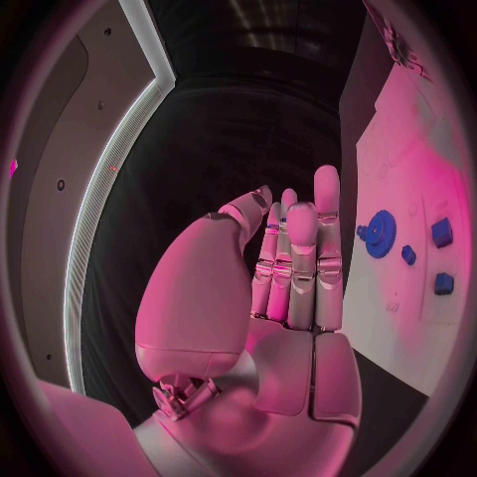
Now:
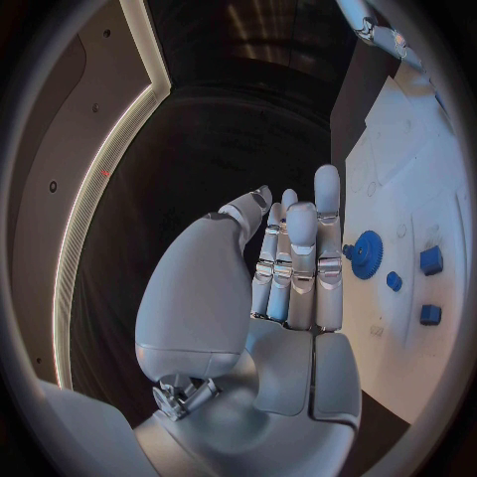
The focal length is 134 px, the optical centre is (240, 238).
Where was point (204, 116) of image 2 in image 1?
[210, 107]
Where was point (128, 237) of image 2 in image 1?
[138, 229]
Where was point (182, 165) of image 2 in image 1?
[190, 156]
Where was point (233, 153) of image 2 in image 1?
[241, 142]
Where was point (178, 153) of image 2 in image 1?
[185, 144]
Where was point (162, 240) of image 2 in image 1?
[172, 231]
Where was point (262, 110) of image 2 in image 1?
[269, 98]
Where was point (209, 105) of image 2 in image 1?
[214, 96]
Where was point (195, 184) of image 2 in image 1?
[204, 174]
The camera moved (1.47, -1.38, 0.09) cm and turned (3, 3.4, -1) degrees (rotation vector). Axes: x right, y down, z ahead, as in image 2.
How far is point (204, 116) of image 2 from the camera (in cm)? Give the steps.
Same point in image 1: (210, 107)
Lens distortion: too large to triangulate
Estimated depth ≈ 91.7 cm
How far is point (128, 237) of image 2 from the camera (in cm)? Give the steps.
Same point in image 1: (138, 229)
Lens distortion: too large to triangulate
Estimated depth ≈ 73.0 cm
